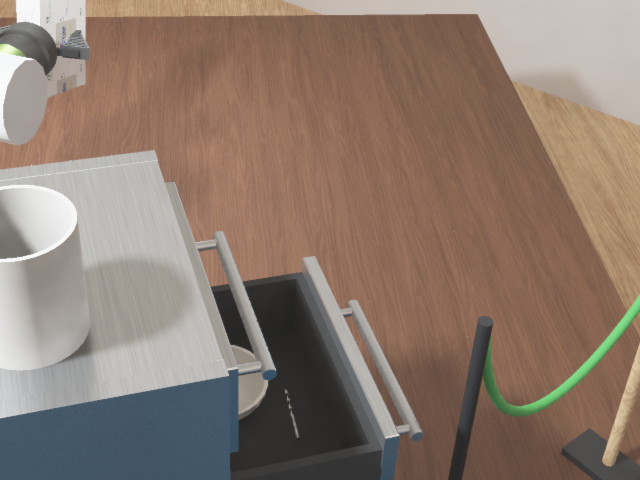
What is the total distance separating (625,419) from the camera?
1251mm

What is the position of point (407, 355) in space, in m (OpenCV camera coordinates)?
(0.122, 0.160, 1.463)

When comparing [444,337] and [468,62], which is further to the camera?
[468,62]

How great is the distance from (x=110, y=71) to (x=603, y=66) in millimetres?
1967

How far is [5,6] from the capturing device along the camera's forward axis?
396.2 cm

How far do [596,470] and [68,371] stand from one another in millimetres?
826

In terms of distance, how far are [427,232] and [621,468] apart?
0.524 metres

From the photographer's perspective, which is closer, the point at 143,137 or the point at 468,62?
the point at 143,137

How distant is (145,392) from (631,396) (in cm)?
74.2

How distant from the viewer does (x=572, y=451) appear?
1.320m

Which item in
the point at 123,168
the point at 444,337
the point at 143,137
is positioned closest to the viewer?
the point at 123,168

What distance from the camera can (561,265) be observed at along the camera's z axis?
163.5 cm

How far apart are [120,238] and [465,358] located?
0.784m

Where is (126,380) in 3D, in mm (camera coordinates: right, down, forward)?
(-123, 89, 668)

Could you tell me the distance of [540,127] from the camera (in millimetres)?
3456

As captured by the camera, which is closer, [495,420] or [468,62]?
[495,420]

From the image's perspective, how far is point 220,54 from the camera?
2117mm

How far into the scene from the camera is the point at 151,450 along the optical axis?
0.696m

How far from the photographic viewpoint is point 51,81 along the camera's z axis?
1.433 m

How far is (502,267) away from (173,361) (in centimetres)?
101.4

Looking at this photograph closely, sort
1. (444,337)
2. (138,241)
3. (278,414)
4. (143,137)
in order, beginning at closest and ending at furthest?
1. (138,241)
2. (278,414)
3. (444,337)
4. (143,137)

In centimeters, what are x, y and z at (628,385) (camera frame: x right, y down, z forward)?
(35.8, 16.9, 122.2)

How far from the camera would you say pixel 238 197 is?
173.7 cm
